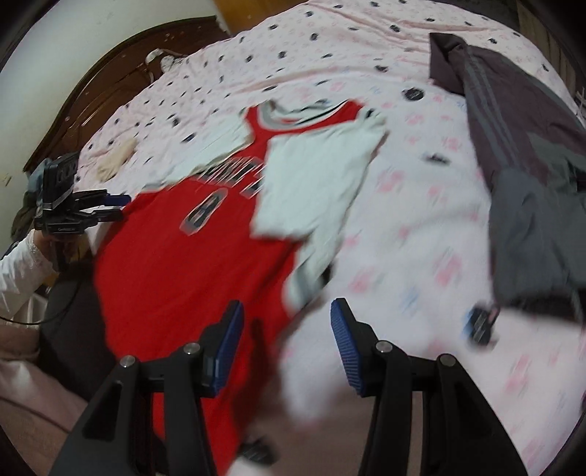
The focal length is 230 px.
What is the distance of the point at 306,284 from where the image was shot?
0.133 m

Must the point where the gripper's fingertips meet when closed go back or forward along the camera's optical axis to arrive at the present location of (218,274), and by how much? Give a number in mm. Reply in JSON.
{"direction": "forward", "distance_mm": 36}

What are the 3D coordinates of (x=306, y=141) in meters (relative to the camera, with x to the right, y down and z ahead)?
(0.021, -0.112, 0.223)

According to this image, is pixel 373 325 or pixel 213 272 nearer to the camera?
pixel 373 325

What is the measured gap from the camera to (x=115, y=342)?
174 mm

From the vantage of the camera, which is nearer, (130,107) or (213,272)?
(213,272)

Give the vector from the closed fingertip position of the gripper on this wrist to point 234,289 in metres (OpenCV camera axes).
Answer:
(-0.038, -0.006, 0.025)

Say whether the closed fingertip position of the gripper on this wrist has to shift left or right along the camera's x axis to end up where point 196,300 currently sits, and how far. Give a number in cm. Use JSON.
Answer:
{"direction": "left", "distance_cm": 7.0}

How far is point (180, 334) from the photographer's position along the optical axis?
0.150 meters

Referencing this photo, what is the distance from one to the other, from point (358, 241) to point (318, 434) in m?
0.134

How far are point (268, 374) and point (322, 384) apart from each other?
3.5 cm

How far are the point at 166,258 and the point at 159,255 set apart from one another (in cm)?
1.2

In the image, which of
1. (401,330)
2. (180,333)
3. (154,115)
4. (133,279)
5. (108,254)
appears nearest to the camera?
(401,330)

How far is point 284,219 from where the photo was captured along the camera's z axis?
169 mm

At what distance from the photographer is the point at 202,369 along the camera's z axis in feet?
0.223

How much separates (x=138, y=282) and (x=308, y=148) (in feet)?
0.728

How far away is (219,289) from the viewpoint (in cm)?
15.8

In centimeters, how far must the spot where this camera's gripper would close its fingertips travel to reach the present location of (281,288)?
1.6

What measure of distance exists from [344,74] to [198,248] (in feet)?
1.271

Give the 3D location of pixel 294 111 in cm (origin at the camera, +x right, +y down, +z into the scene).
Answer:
(1.1, -19.8, 29.0)

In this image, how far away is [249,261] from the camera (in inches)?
6.41

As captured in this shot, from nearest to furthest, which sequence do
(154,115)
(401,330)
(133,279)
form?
(401,330) → (133,279) → (154,115)

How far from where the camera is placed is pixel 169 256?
7.58 inches

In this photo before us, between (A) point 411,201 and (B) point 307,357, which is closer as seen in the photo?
(B) point 307,357

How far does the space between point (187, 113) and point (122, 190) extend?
1.000ft

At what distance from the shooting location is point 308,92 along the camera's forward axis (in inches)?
12.28

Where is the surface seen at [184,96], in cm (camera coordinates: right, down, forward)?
(-43.3, -62.9, 72.7)
